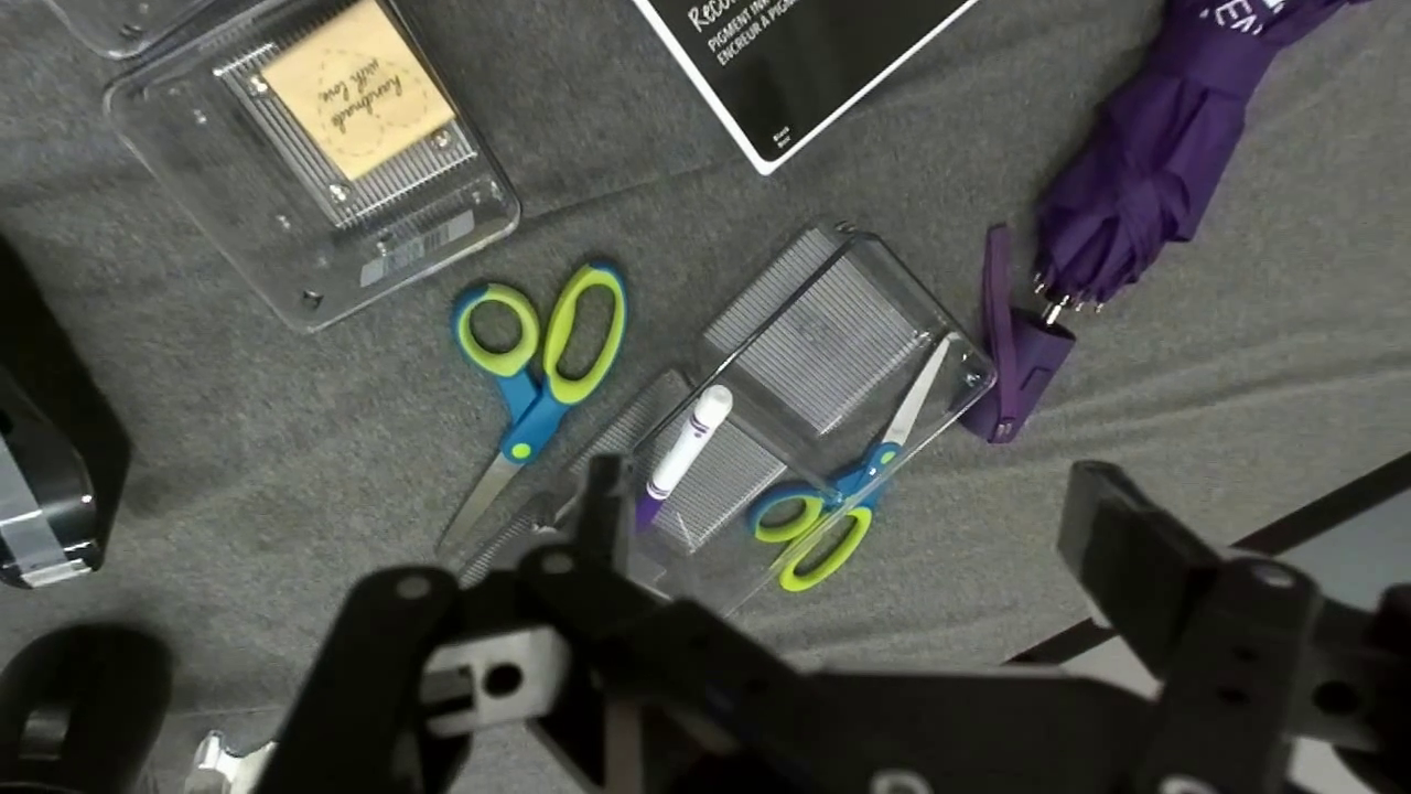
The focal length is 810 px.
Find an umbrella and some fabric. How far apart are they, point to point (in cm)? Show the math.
Umbrella: at (1124, 205), depth: about 39.8 cm
Fabric: at (315, 439), depth: about 42.4 cm
Gap across the image: about 42.7 cm
Depth gap = 42.4 - 39.8 = 2.6 cm
Distance = sqrt(gap across the image^2 + depth gap^2) = sqrt(42.7^2 + 2.6^2) = 42.8 cm
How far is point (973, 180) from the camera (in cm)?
43.0
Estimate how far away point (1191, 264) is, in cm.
49.2
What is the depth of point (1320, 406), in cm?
59.3
